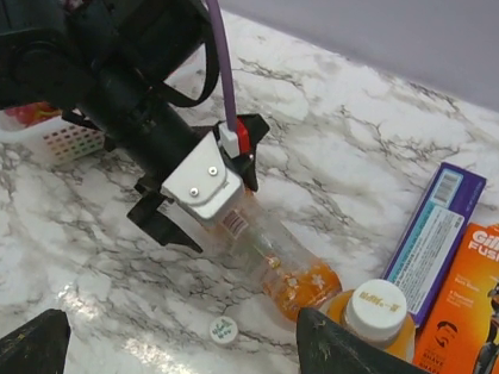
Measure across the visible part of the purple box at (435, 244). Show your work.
Real size ≈ 4.9 cm
Opposite edges: (405, 231), (454, 253)
Size in the image = sqrt((454 - 405)^2 + (253 - 231)^2) = 54 px
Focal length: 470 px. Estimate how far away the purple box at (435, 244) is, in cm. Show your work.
Distance = focal length * real size / size in the image = 470 * 4.9 / 54 = 42.6 cm
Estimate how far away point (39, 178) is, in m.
0.60
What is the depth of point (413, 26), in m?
0.55
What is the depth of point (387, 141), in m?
0.56
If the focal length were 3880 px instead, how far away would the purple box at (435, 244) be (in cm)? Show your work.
Distance = focal length * real size / size in the image = 3880 * 4.9 / 54 = 352.1 cm
